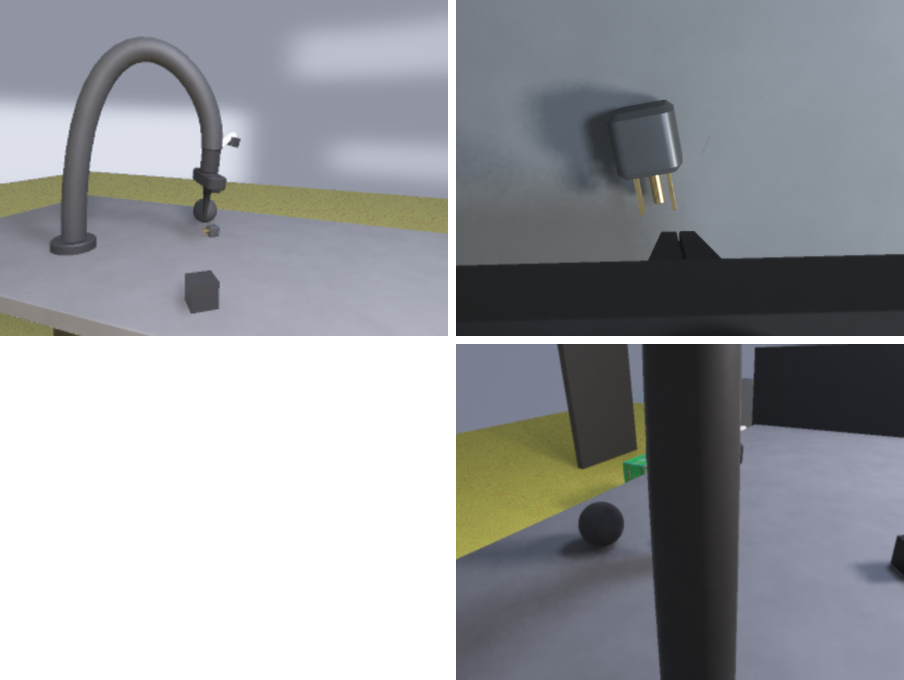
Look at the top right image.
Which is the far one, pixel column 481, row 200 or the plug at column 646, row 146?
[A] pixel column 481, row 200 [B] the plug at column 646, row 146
[A] pixel column 481, row 200
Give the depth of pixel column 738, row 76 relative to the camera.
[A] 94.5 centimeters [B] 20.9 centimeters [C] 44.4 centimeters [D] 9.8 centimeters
[B] 20.9 centimeters
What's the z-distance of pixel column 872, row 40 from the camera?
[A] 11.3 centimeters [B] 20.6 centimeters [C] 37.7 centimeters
[B] 20.6 centimeters
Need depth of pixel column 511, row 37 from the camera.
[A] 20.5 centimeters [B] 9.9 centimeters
[A] 20.5 centimeters
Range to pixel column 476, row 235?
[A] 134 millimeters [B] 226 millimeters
[B] 226 millimeters
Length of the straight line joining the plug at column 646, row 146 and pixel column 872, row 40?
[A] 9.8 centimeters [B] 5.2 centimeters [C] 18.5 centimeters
[A] 9.8 centimeters
